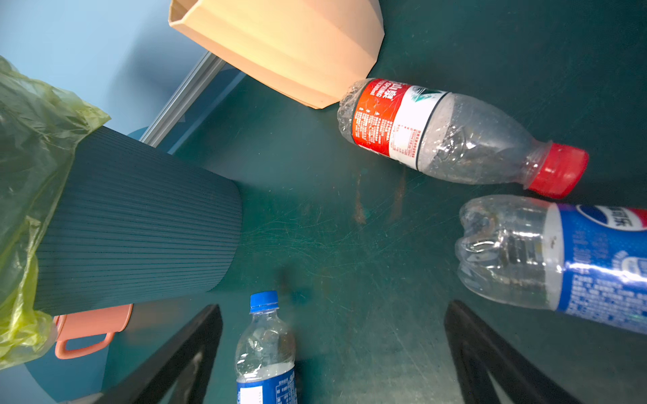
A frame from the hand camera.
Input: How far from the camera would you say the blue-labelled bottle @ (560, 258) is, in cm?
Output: The distance from the camera to the blue-labelled bottle @ (560, 258) is 11 centimeters.
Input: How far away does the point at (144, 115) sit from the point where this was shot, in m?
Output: Measured from the camera, the point at (144, 115) is 0.55 meters away.
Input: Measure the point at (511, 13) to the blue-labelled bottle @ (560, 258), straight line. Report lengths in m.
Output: The Euclidean distance from the point at (511, 13) to the blue-labelled bottle @ (560, 258) measures 0.22 meters.
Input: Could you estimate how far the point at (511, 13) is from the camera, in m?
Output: The depth of the point at (511, 13) is 0.21 meters.
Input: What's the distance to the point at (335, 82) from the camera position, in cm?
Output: Measured from the camera, the point at (335, 82) is 27 centimeters away.
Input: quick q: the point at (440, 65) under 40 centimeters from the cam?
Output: Yep.
